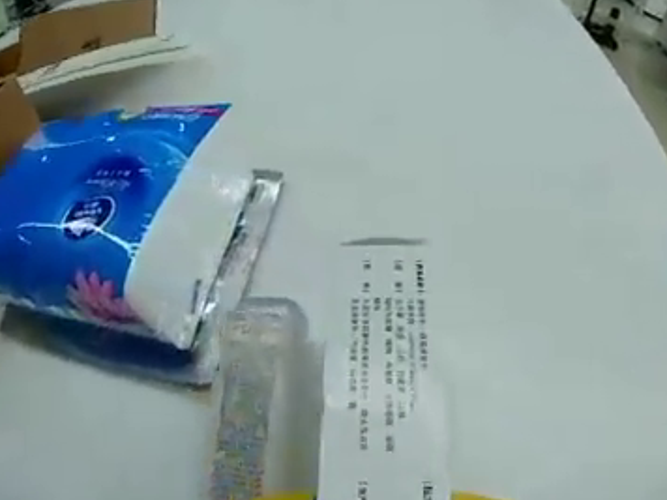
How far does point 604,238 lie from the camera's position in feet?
0.603

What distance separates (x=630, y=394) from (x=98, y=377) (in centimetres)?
24.3

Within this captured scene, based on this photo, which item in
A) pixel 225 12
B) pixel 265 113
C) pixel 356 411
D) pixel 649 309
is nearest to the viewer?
pixel 356 411

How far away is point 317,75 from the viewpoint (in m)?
0.283

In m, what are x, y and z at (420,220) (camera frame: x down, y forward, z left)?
(-0.015, 0.192, -0.043)

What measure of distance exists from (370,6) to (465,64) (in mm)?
165

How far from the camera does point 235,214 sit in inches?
7.14

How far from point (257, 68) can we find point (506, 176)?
0.695 feet

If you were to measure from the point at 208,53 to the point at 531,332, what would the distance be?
350 millimetres

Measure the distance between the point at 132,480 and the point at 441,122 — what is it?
259mm

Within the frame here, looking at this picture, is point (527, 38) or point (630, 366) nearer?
point (630, 366)

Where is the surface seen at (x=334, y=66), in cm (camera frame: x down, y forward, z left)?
(-14.7, 29.2, 0.2)

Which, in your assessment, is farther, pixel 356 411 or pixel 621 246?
pixel 621 246

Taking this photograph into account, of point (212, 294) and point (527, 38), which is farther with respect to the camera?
point (527, 38)

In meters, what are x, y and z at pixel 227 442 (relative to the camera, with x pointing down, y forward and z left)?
(0.058, 0.109, 0.034)

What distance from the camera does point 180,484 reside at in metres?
0.126

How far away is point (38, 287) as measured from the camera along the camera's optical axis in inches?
4.82

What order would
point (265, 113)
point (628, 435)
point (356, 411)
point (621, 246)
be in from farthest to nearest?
point (265, 113) > point (621, 246) > point (628, 435) > point (356, 411)

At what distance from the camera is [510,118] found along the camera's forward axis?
24.7 centimetres

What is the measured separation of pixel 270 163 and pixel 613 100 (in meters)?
0.311

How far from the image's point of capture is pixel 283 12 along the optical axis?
385 mm

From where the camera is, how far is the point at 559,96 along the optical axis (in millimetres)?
273

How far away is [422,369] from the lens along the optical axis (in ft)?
0.274
